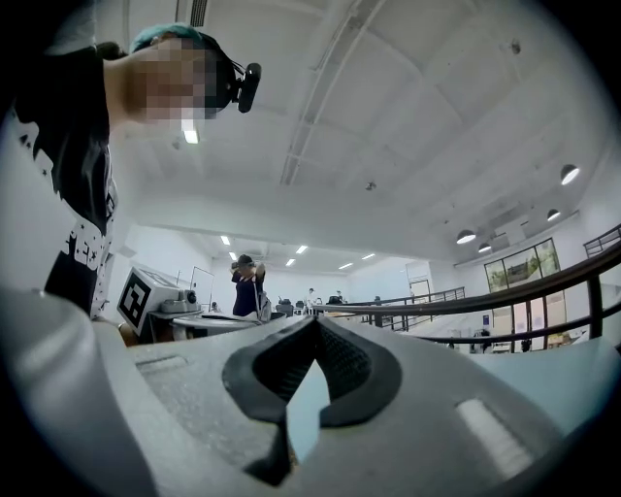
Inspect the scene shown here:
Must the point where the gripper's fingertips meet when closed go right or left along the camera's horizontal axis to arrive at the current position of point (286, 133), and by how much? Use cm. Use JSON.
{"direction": "left", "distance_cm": 43.0}

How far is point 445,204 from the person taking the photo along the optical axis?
148.70 inches

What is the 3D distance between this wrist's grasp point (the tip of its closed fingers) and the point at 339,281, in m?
7.461

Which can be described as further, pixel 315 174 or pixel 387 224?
pixel 387 224

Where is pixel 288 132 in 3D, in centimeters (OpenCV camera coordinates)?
(-40.2, -187.5, 206.0)

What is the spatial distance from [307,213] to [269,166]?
126.6cm

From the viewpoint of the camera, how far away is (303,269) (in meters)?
7.045

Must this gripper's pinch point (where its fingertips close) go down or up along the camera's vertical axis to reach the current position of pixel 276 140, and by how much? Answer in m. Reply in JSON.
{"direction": "up", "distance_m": 1.893}

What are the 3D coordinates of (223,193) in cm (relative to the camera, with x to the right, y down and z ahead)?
(-184.7, -107.5, 266.7)

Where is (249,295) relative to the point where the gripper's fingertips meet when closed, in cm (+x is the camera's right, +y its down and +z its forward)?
(-75.8, 55.5, 154.0)

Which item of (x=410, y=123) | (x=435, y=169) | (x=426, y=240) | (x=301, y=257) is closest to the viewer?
(x=410, y=123)

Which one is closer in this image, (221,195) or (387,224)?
(221,195)

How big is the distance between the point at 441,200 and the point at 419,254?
1.917 meters

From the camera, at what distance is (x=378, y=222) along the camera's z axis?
12.427ft

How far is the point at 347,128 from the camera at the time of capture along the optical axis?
2.193 m

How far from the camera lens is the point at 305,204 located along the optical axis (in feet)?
10.493

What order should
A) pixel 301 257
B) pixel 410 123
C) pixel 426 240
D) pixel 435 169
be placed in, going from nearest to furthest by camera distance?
pixel 410 123 → pixel 435 169 → pixel 426 240 → pixel 301 257

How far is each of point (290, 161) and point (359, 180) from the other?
5.698 ft

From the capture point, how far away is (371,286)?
243.47 inches

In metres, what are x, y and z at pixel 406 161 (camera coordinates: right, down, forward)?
(2.138, -1.930, 2.764)

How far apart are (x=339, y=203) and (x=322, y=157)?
1.159 metres

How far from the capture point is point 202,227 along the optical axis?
7.865ft

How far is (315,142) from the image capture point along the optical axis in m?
2.432

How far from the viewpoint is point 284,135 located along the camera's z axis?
2.106m

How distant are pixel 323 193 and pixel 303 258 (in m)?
3.722

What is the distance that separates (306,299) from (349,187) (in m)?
5.226

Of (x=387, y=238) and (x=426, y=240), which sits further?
(x=426, y=240)
